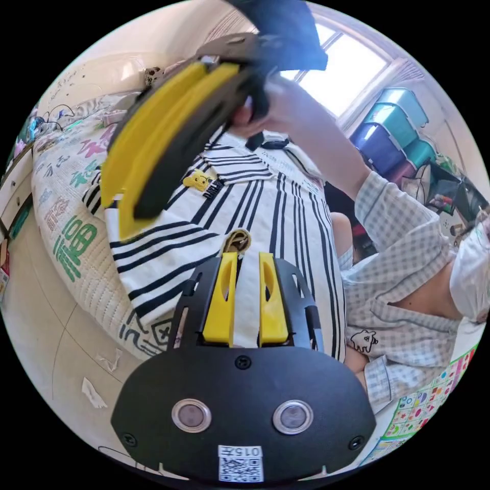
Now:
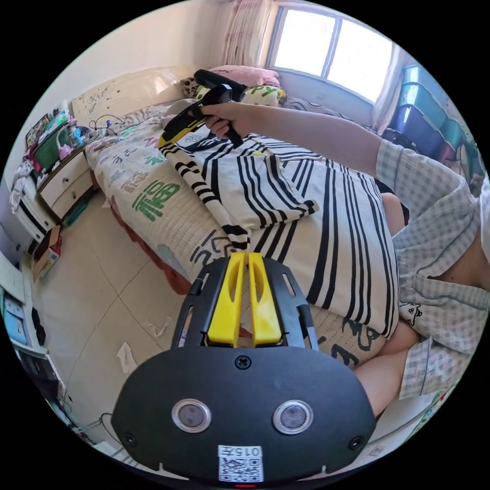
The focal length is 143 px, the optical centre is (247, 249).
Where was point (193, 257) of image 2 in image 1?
[122, 335]
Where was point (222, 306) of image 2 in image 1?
moved
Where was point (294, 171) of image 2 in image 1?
[240, 197]
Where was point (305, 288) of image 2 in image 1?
hidden
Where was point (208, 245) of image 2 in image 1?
[134, 324]
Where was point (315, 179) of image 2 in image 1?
[262, 209]
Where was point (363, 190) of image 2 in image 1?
[313, 216]
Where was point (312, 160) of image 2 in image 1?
[262, 181]
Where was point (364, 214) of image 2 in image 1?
[313, 250]
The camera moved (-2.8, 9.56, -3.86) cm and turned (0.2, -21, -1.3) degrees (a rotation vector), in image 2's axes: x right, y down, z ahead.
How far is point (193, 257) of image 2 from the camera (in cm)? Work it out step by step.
Match in image 1: (122, 335)
Lens distortion: too large to triangulate
Estimated depth ≈ 20.7 cm
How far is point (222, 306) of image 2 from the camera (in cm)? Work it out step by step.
Match in image 1: it moved, so can't triangulate
Estimated depth ≈ 7.4 cm
